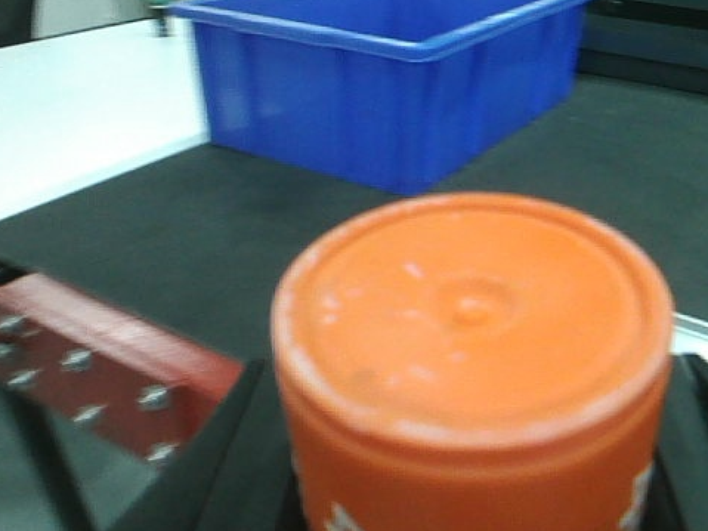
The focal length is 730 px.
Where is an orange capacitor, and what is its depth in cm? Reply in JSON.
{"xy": [472, 320], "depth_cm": 8.3}
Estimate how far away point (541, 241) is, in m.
0.095
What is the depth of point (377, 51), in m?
0.695
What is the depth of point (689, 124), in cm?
100.3
